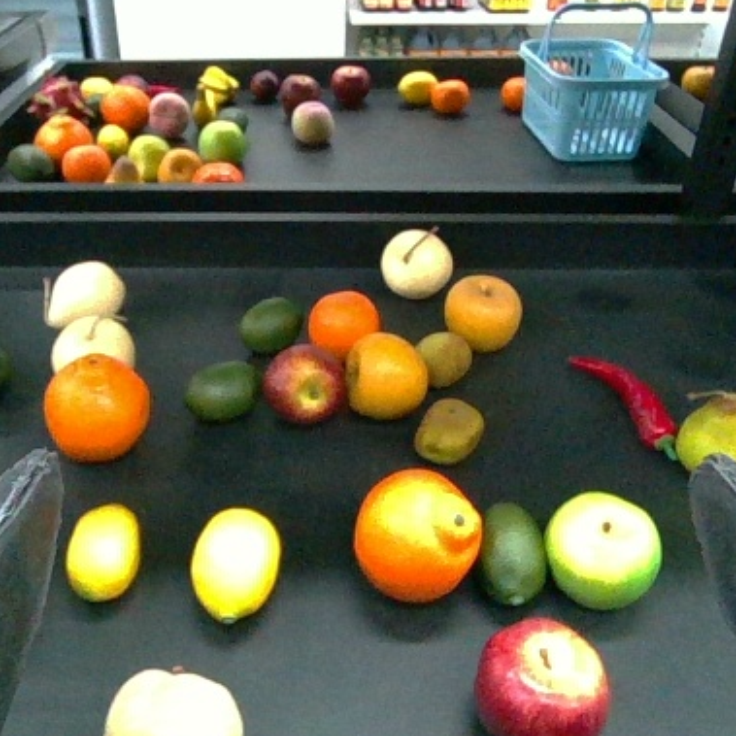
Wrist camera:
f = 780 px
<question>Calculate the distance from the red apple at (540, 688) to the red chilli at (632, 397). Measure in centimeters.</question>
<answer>That's roughly 38.6cm.</answer>
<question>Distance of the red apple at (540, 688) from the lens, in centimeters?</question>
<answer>Its depth is about 46.6cm.</answer>
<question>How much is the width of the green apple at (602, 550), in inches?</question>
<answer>About 3.3in, judging by the image.</answer>
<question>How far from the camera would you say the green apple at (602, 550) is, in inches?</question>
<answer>I'd estimate 22.3in.</answer>
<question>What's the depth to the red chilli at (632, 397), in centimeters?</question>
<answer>It's 77.4cm away.</answer>
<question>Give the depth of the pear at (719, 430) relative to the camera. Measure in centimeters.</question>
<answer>The camera is 68.2cm from the pear at (719, 430).</answer>
